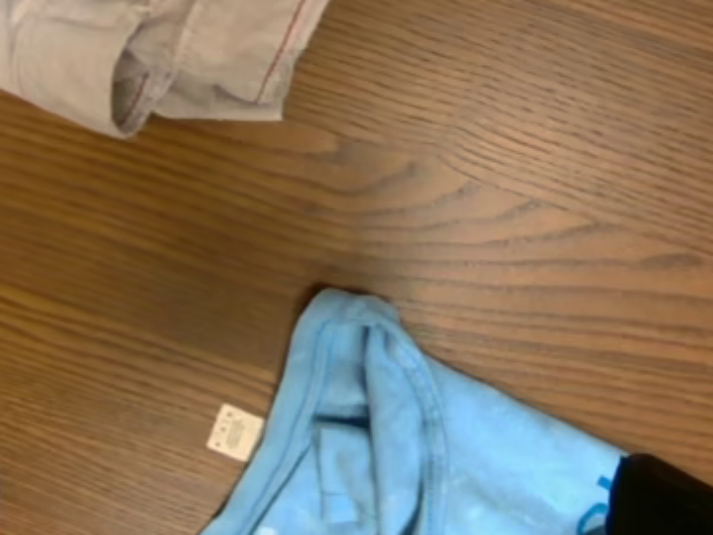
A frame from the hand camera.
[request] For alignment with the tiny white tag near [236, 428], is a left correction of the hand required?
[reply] Yes.
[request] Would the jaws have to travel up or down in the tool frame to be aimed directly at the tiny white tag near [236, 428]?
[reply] Down.
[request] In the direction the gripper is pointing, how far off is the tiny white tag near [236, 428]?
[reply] 18.6 centimeters.
